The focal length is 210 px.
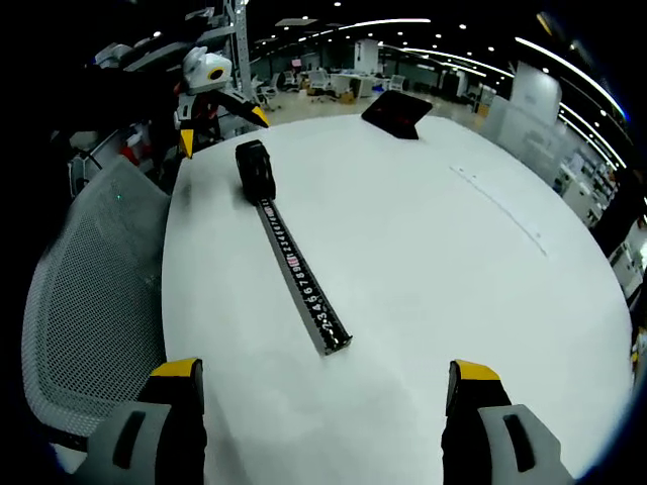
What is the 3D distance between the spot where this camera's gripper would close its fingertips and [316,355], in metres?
0.053

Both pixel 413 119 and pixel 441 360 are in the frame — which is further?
pixel 413 119

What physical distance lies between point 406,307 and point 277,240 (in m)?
0.159

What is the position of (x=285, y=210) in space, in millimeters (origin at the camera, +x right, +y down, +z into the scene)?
(-55, -64, 290)

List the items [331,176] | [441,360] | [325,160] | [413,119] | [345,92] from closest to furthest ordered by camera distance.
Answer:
[441,360] < [331,176] < [325,160] < [413,119] < [345,92]

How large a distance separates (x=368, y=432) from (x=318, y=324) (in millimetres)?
105

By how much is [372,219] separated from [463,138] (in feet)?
2.226

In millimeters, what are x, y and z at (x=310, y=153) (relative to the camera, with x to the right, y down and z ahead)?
(-30, -216, 410)

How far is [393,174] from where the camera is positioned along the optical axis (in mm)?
359

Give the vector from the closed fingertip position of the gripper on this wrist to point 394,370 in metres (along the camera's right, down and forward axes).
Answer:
(0.056, 0.037, 0.035)

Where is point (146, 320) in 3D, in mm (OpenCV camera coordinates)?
(-210, 75, 177)

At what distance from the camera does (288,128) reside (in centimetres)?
52.8

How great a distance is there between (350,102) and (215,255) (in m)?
4.231

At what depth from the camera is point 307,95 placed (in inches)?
133.51

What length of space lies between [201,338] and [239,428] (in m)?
0.094

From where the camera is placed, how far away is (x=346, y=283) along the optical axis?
8.59 inches

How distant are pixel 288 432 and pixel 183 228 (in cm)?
30.2

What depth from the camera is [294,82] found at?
333.7 cm

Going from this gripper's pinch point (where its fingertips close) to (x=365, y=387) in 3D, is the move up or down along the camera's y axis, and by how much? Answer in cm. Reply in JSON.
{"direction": "down", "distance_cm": 4.7}

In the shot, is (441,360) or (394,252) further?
(394,252)

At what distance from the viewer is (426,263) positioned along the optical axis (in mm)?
234

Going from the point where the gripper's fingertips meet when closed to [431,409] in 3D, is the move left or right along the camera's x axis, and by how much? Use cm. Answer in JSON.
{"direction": "right", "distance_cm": 8.8}

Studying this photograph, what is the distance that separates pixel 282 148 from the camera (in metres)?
0.432

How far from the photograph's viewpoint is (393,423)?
0.426ft

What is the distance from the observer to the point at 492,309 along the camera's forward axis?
19.1 centimetres

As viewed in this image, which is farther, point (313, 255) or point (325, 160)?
point (325, 160)

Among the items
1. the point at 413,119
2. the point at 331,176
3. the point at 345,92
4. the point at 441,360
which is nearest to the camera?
the point at 441,360
